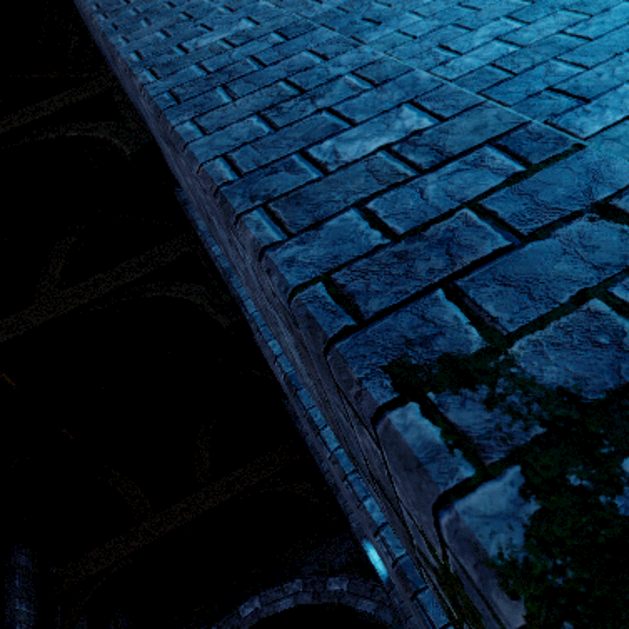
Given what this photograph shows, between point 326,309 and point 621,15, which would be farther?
point 621,15

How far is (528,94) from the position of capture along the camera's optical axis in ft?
6.83

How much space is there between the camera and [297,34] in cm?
234

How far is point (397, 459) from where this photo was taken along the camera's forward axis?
79 cm

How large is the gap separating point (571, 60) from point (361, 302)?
1792mm

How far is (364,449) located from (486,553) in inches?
20.3

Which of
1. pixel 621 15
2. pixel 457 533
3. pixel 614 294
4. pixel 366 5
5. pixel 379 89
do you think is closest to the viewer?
pixel 457 533

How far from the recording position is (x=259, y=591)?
975 cm

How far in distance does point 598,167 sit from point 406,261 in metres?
0.48

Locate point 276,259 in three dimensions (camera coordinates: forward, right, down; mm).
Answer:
(1219, -82, -118)

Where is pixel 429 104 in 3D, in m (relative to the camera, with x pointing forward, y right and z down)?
(1.57, 0.34, -0.60)

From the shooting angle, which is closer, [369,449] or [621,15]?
[369,449]

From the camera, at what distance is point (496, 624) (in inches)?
27.1

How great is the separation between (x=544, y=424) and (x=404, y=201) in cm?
67

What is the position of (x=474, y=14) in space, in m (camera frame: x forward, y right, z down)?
(2.83, 0.83, -1.52)

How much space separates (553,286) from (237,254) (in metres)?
1.11

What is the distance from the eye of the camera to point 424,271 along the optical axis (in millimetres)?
1056

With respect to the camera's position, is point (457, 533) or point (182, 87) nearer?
point (457, 533)

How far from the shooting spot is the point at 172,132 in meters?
1.95

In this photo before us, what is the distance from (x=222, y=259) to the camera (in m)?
4.82

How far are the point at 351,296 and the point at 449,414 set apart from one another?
35cm

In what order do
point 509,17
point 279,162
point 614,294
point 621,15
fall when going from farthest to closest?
1. point 509,17
2. point 621,15
3. point 279,162
4. point 614,294

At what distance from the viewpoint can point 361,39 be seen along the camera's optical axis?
3.00 m
